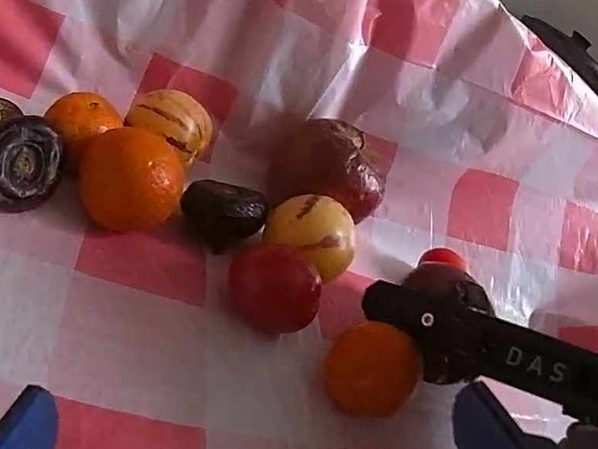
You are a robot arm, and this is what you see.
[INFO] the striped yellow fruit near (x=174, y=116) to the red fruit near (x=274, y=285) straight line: 10 cm
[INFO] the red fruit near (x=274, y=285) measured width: 4 cm
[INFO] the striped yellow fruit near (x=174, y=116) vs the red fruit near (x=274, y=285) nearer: the red fruit
